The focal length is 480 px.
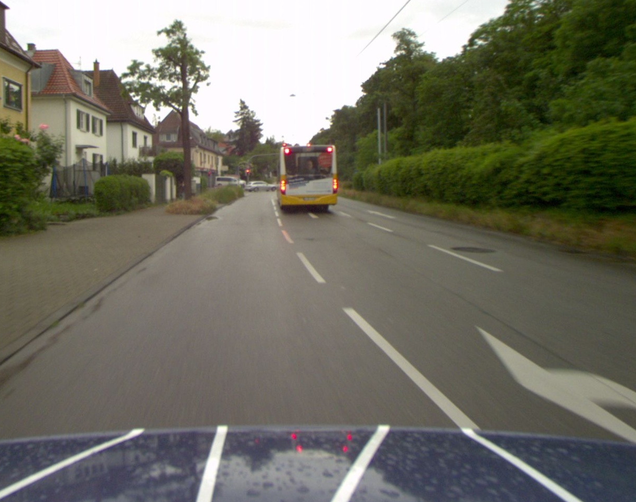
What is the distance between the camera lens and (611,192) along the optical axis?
11096mm

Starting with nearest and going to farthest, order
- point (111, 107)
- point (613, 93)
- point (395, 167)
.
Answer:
1. point (613, 93)
2. point (395, 167)
3. point (111, 107)

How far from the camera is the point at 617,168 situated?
34.4ft

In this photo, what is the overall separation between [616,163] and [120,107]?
39.9 m

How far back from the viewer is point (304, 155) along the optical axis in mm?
21326

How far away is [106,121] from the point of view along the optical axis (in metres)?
34.8

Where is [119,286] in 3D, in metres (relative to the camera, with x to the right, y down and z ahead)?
(-3.24, 0.59, 7.36)

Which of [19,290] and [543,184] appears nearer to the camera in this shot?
[19,290]

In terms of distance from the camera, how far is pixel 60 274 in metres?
7.54

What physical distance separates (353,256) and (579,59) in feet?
66.4

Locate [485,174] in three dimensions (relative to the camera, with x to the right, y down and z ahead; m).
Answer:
(5.02, -2.50, 16.20)

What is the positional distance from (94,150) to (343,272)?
30088mm

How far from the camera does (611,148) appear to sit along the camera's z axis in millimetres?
10436

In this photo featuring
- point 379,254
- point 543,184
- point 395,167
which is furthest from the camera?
point 395,167

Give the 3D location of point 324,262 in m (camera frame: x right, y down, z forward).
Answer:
(0.01, 0.19, 9.54)

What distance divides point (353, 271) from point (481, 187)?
31.7 feet

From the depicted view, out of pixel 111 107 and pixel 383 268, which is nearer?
pixel 383 268

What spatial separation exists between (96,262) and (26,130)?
18898mm

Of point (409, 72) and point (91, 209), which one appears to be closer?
point (91, 209)

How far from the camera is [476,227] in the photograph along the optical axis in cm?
1545

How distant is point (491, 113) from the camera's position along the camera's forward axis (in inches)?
1166

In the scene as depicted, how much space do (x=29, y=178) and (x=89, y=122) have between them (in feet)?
72.7

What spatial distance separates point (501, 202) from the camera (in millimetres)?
16103
